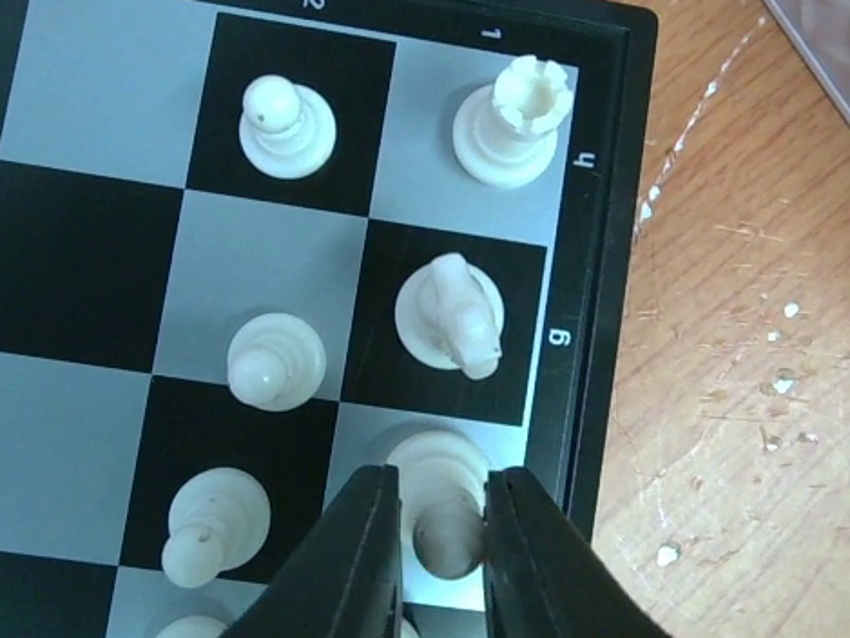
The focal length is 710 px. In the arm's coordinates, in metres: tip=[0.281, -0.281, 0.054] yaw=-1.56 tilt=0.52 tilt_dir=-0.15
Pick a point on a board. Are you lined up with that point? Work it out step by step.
Board: pixel (75, 234)
Going straight down, the gripper lands at: (444, 513)
Offset right in the image ≈ -0.061 m
Offset up in the image ≈ 0.040 m
Image right, in the arm's axes = (cos(yaw), sin(yaw)) = (cos(-1.56), sin(-1.56)) = (0.011, -1.000)
Image up, in the arm's axes = (-sin(yaw), cos(yaw)) = (1.000, 0.011)
Move = offset right × image right + offset up × image up = -0.061 × (0.011, -1.000) + 0.040 × (1.000, 0.011) = (0.039, 0.061) m
Target = tip + move = (0.281, -0.281) + (0.039, 0.061) = (0.320, -0.220) m
Length of the move = √(0.039² + 0.061²) = 0.072 m
Lined up (within 0.02 m)? 0.072 ≥ 0.02, so no
